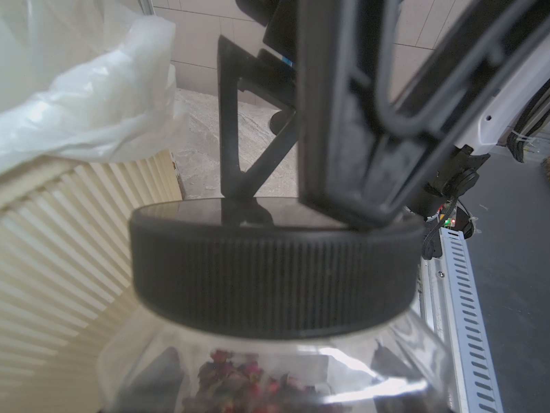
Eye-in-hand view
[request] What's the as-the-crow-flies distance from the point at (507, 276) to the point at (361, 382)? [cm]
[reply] Around 50.0 cm, point to point.
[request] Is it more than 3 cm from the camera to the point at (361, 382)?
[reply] yep
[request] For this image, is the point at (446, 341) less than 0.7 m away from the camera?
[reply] yep
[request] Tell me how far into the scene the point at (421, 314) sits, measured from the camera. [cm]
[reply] 33.3 cm or so.
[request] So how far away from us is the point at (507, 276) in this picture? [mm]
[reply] Around 376 mm.
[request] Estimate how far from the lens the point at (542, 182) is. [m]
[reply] Roughly 0.526 m from the viewpoint.
